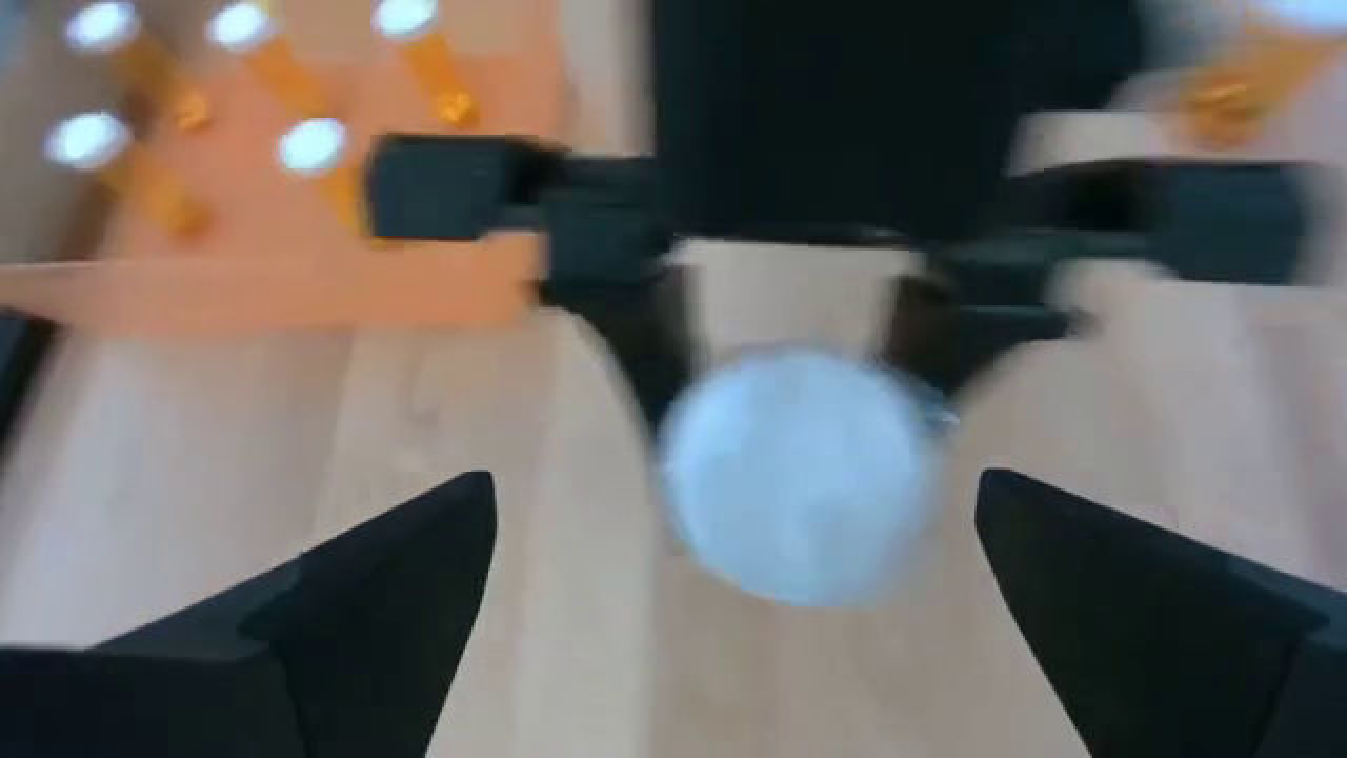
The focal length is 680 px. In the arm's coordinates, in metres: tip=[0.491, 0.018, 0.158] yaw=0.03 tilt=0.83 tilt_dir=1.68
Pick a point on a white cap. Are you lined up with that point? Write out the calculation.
White cap: pixel (87, 144)
Where the gripper would land if lowered straight down: (742, 523)
Error right in the image ≈ -0.274 m
Error up in the image ≈ 0.191 m
Image right, in the arm's axes = (cos(yaw), sin(yaw)) = (cos(0.03), sin(0.03)) = (1.000, 0.030)
Image up, in the arm's axes = (-sin(yaw), cos(yaw)) = (-0.030, 1.000)
Move = error right × image right + error up × image up = -0.274 × (1.000, 0.030) + 0.191 × (-0.030, 1.000) = (-0.280, 0.183) m
Goal = tip + move = (0.491, 0.018) + (-0.280, 0.183) = (0.211, 0.201) m
Distance to move = √((-0.280)² + 0.183²) = 0.334 m
Lined up (within 0.02 m)? 0.334 ≥ 0.02, so no
